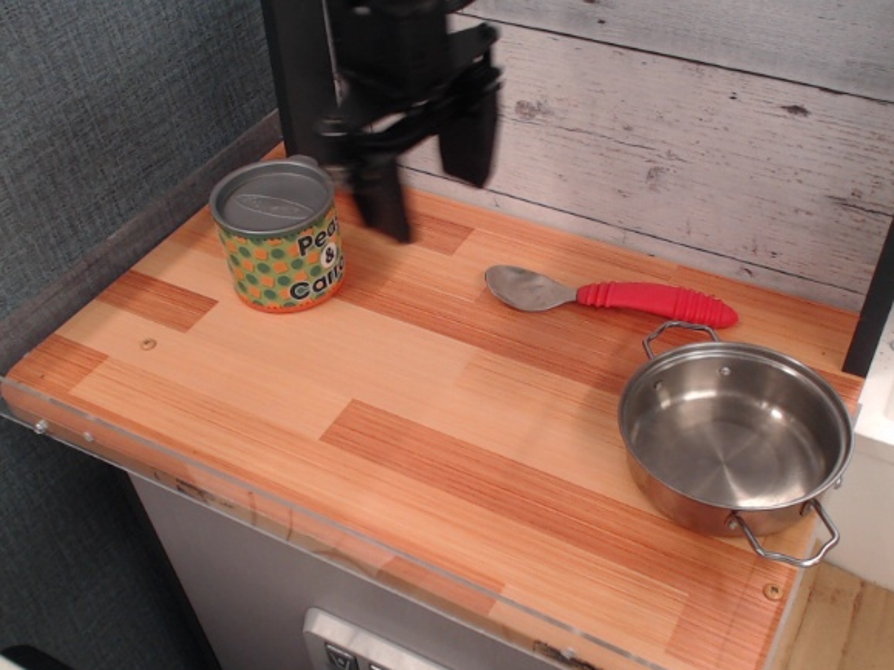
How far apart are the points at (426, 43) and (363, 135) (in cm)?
4.4
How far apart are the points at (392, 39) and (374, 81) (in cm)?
2.7
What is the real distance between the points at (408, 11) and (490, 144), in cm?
9.0
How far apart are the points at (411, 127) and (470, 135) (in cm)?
4.1
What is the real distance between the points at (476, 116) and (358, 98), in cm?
6.1
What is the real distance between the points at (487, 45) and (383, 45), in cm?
6.0
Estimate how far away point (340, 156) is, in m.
0.38
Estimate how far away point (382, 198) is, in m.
0.39
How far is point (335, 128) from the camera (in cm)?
36.8
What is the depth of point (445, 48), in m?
0.39
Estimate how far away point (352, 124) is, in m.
0.37
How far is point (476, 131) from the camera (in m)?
0.43
